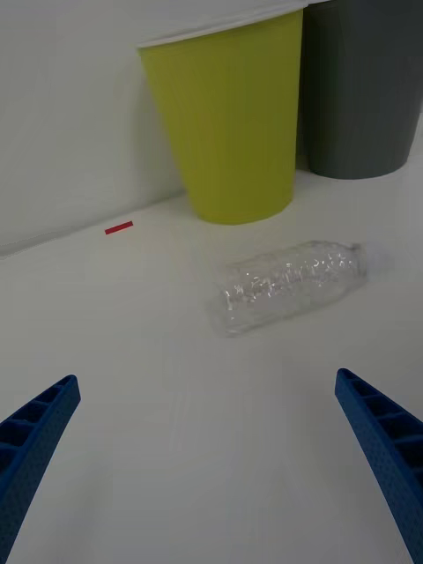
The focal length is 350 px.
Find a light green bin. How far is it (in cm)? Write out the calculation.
Location: (229, 120)
Edge pixels: (220, 30), (265, 217)
Apparent span = sqrt((265 - 220)^2 + (217 - 30)^2) = 192 px
Actual span ≈ 22.6 cm
Depth = focal length * actual span / apparent span = 350 * 22.6 / 192 = 41.2 cm
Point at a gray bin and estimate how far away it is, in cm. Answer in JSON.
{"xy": [361, 84], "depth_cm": 44.1}
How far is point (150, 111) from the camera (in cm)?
52.1
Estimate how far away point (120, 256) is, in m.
0.49
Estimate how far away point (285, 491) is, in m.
0.22
